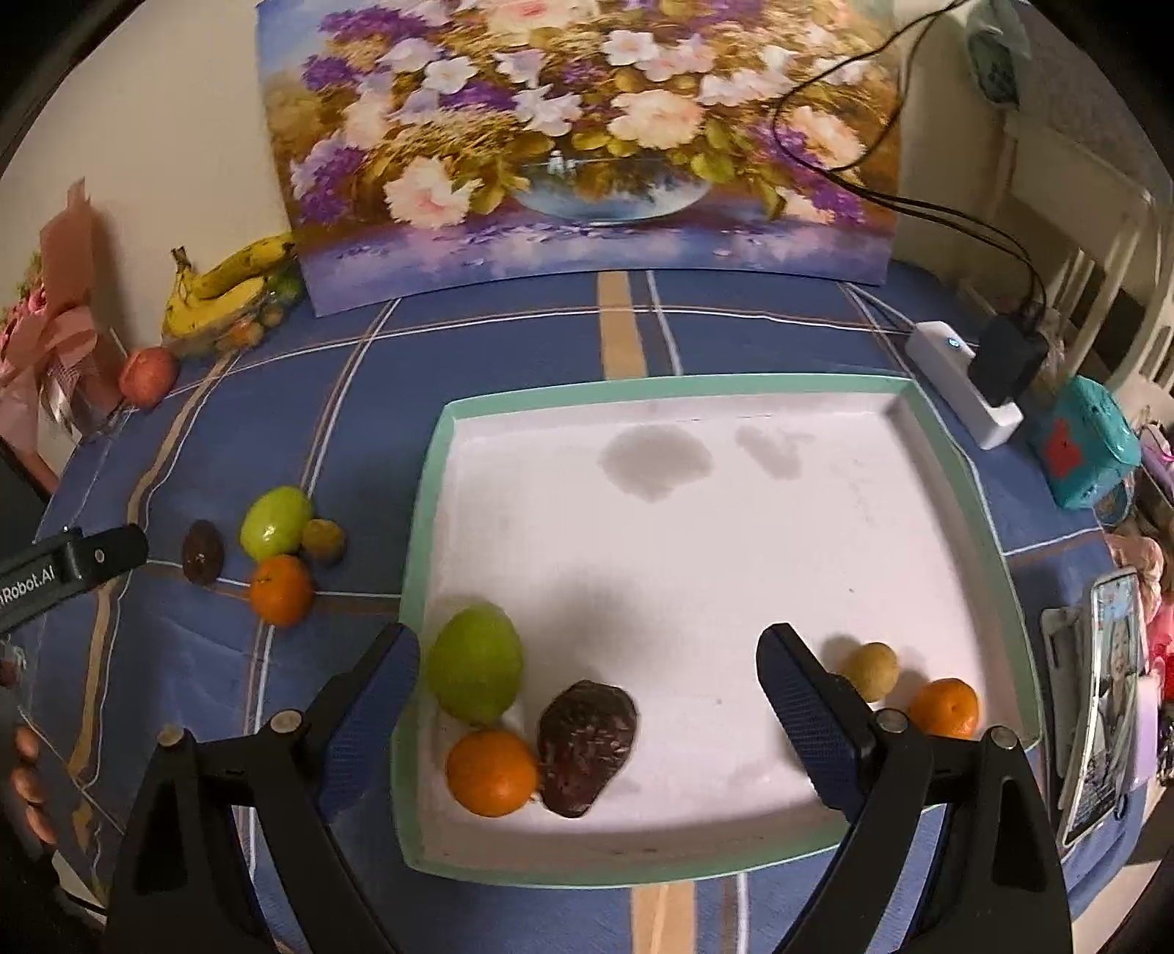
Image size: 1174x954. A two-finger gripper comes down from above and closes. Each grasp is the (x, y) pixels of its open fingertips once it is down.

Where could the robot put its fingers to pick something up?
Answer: [[240, 627], [345, 552]]

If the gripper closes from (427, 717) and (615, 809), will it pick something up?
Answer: No

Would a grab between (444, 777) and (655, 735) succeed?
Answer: Yes

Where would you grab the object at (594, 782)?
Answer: [[431, 699], [646, 730]]

